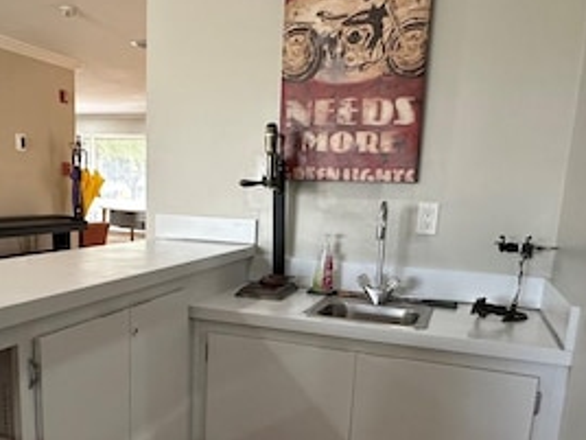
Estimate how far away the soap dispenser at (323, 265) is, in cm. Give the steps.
Opposite edges: (330, 237), (315, 292)
Real size: about 21.9 cm
Size in pixels = sqrt((330 - 315)^2 + (292 - 237)^2) = 57 px
Focal length: about 530 px
Depth = focal length * real size / size in pixels = 530 * 21.9 / 57 = 203.6 cm
